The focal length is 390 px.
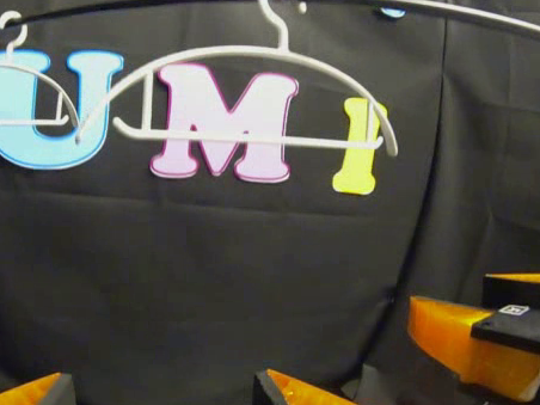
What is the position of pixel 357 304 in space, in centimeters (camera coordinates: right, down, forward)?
(30.1, 36.8, 119.7)

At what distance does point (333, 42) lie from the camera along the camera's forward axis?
96.0 cm

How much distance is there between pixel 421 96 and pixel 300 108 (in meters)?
0.467

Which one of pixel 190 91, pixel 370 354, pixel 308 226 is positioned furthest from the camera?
pixel 370 354

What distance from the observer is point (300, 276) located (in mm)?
1060

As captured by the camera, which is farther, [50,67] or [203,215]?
[203,215]

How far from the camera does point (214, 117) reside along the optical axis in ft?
2.874

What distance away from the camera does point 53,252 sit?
76.8 centimetres

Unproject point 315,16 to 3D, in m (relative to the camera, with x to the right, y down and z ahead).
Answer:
(0.154, -0.557, 0.916)

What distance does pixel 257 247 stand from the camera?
3.214 ft

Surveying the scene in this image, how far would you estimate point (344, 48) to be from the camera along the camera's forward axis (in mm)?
980

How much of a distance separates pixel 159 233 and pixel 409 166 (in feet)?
2.629

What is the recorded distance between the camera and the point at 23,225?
0.728m

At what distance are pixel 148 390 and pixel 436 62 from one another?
147.2 centimetres

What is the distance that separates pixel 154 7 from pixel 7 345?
104.0cm

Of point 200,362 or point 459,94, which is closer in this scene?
point 200,362

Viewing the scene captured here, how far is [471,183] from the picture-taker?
3.823 ft

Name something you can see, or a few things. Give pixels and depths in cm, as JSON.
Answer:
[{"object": "black rail", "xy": [418, 5], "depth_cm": 28.9}]
